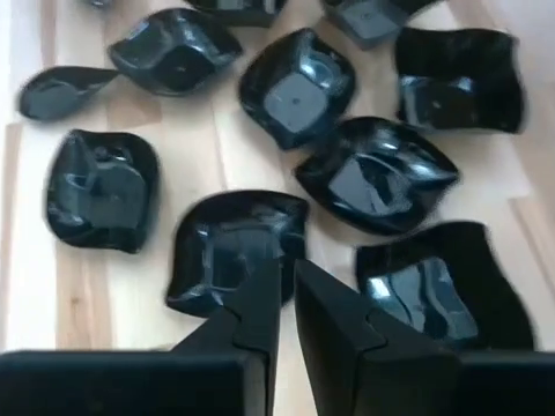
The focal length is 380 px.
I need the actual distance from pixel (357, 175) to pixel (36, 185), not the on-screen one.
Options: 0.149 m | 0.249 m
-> 0.249 m
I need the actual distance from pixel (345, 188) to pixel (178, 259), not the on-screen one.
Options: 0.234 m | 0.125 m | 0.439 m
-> 0.125 m
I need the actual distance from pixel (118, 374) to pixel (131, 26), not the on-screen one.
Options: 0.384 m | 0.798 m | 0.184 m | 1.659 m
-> 0.384 m
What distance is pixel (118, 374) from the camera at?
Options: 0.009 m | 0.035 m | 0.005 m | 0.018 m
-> 0.035 m
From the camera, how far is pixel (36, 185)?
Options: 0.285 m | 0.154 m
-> 0.285 m
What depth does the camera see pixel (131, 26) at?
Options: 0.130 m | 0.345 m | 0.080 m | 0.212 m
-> 0.345 m
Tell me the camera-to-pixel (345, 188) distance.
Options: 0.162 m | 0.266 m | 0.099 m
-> 0.266 m
